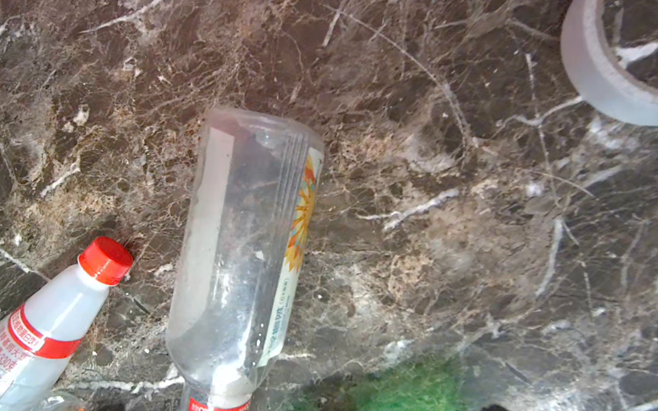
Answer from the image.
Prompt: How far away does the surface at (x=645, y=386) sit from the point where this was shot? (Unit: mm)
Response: Estimated at 198 mm.

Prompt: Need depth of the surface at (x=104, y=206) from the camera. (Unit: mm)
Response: Somewhere near 254 mm.

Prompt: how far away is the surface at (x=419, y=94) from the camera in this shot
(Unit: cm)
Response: Maybe 22.5 cm.

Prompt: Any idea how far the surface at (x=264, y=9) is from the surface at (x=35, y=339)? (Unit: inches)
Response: 10.0 in or so.

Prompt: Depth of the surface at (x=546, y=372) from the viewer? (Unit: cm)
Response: Depth: 20.5 cm.

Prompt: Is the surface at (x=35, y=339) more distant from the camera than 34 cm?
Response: no

